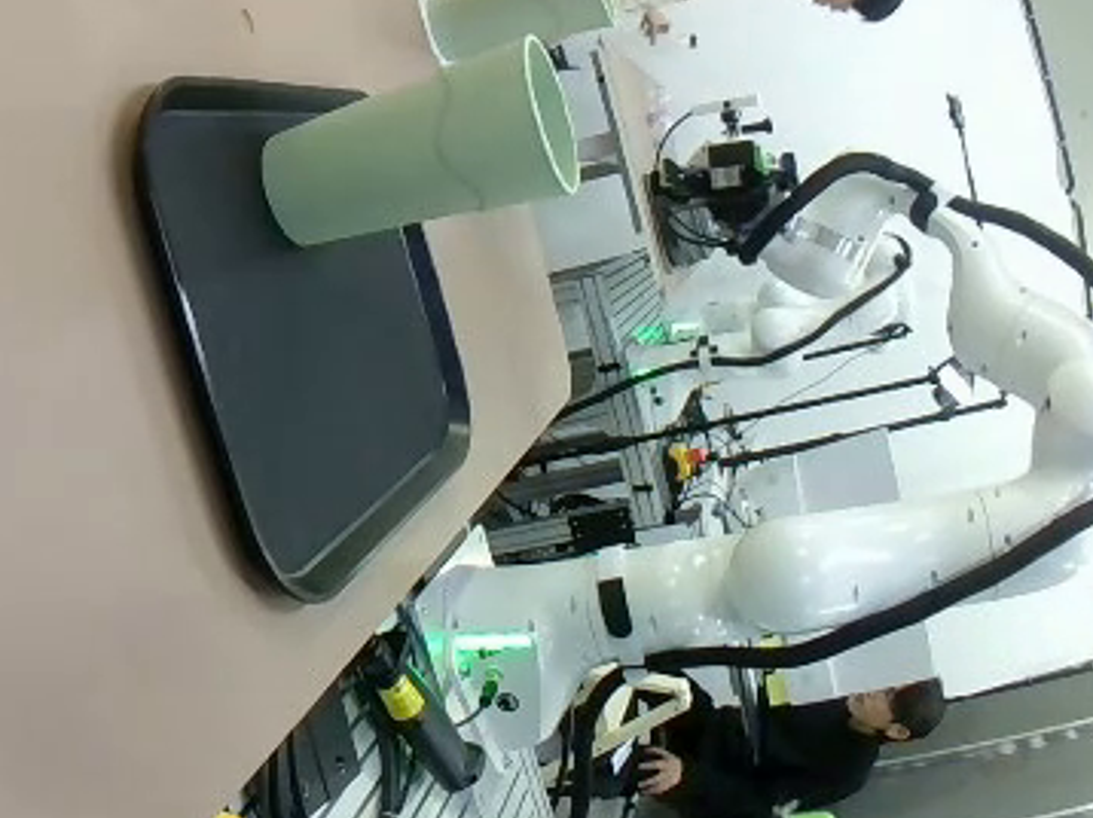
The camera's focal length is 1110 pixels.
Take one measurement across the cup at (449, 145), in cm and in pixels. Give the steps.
True size ≈ 16.2 cm
Endpoints: (270, 205), (565, 107)
Apparent size = √((565 − 270)² + (205 − 107)²) = 311 px
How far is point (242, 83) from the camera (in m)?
0.551
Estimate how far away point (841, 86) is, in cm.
294.7
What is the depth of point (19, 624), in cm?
34.2
